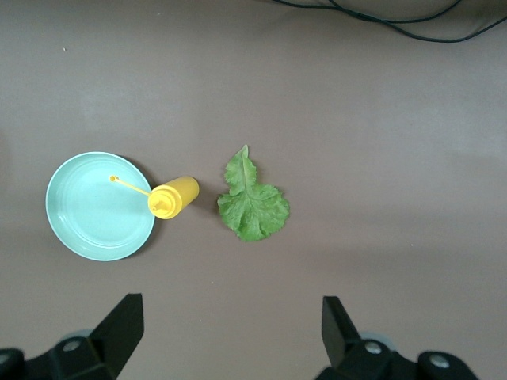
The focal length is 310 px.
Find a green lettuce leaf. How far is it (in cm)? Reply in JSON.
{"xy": [252, 204], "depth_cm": 55.3}
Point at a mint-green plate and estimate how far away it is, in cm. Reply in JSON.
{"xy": [88, 214], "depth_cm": 56.2}
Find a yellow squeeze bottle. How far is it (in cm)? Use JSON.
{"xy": [175, 197], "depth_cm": 41.6}
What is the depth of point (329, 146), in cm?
54.5
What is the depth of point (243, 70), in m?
0.531
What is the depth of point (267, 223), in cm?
55.9
